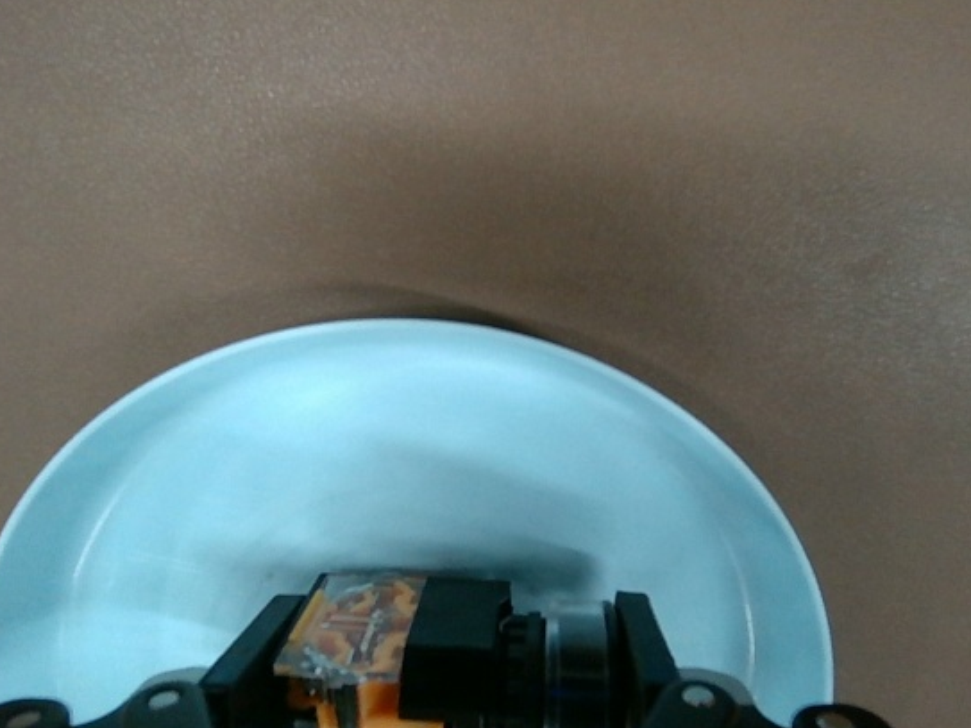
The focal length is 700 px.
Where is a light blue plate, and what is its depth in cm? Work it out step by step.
Position in the image: (294, 455)
Endpoints: (10, 519), (786, 521)
Size in pixels = √((786 − 10)² + (521 − 519)²) = 776 px
Real size ≈ 15.5 cm
Depth = focal length × real size / size in pixels = 700 × 15.5 / 776 = 14.0 cm
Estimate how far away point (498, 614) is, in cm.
14.0
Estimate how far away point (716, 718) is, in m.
0.107
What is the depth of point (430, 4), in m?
0.130
